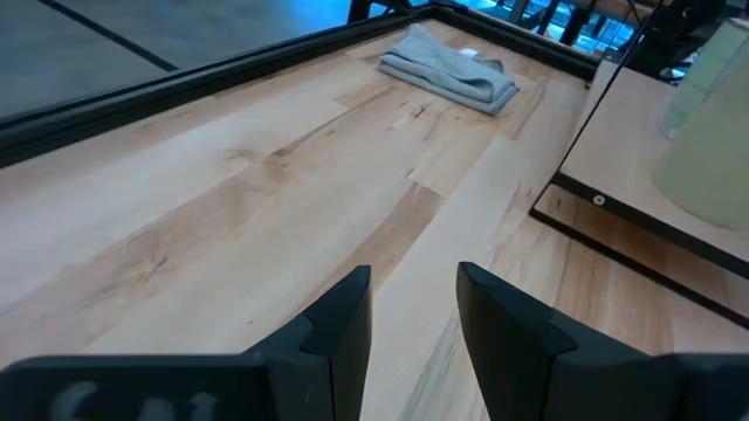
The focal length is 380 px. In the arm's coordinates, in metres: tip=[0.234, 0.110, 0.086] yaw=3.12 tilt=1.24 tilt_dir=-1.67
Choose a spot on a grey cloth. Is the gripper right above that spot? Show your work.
Grey cloth: at (466, 80)
Where the gripper would land: (352, 418)
Error right in the picture ≈ 0.108 m
Error up in the picture ≈ 0.374 m
Picture right, in the arm's axes = (cos(yaw), sin(yaw)) = (cos(3.12), sin(3.12)) = (-1.000, 0.022)
Picture up, in the arm's axes = (-sin(yaw), cos(yaw)) = (-0.022, -1.000)
Move = error right * picture right + error up * picture up = 0.108 * (-1.000, 0.022) + 0.374 * (-0.022, -1.000) = (-0.116, -0.372) m
Target = tip + move = (0.234, 0.110) + (-0.116, -0.372) = (0.118, -0.262) m
Distance to move = sqrt((-0.116)^2 + (-0.372)^2) = 0.390 m
Lined up (within 0.02 m)? 0.390 >= 0.02, so no
